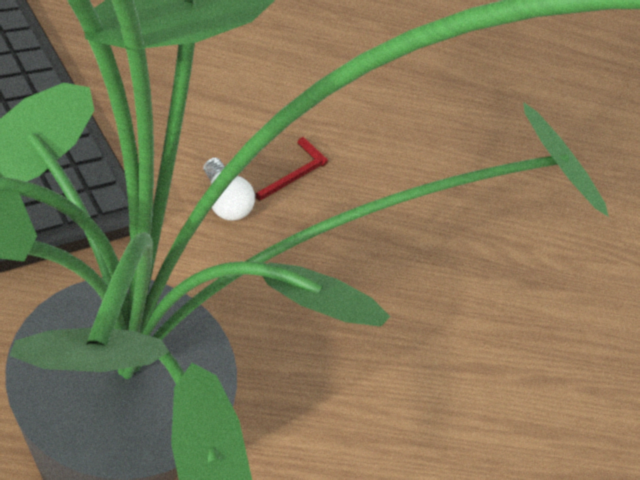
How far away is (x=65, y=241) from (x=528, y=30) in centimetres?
46.1

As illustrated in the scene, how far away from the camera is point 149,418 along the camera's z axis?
12.23 inches

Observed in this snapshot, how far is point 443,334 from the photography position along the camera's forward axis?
47.9cm

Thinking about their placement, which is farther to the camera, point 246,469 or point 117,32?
point 246,469

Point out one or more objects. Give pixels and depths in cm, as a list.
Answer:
- bulb [233, 196]: 46.5 cm

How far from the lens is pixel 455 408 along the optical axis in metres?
0.450

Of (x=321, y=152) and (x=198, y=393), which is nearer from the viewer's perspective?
(x=198, y=393)

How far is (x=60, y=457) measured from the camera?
0.958ft

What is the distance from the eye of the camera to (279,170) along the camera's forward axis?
0.521 meters

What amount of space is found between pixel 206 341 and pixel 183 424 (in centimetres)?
11.4

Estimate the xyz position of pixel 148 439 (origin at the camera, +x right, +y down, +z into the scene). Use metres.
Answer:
(-0.064, 0.075, 0.305)

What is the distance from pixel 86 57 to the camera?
1.748 ft

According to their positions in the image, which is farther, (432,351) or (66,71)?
(66,71)

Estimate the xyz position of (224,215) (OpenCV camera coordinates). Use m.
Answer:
(-0.055, -0.014, 0.472)

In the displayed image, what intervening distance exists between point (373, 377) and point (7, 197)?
0.274m

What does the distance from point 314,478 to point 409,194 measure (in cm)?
17.5

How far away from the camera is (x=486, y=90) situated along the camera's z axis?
2.094 ft

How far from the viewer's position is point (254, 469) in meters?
0.395
